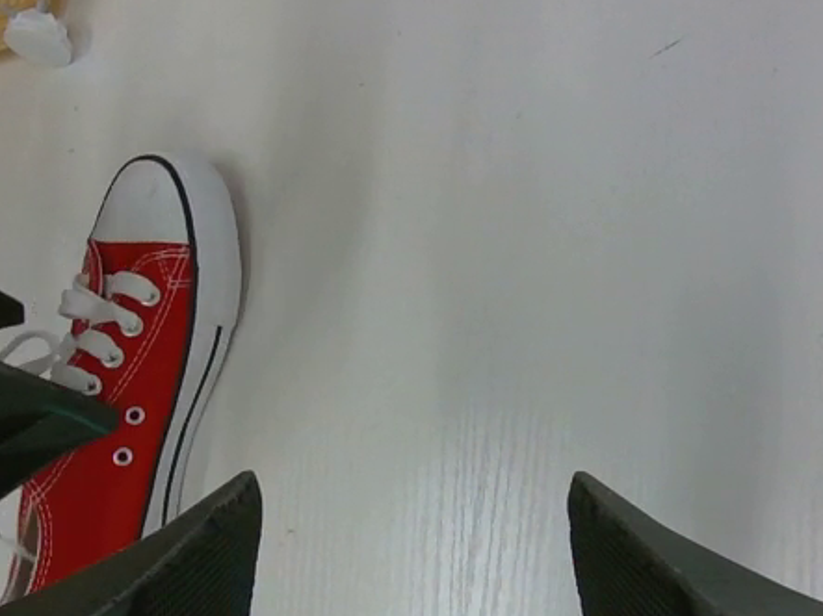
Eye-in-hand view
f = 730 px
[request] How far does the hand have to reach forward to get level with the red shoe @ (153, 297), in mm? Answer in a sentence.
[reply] To be level with the red shoe @ (153, 297), the gripper must still advance 161 mm.
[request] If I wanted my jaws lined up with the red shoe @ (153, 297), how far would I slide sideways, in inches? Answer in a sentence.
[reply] The TCP must translate sideways to align with the red shoe @ (153, 297), by 4.6 in to the left.
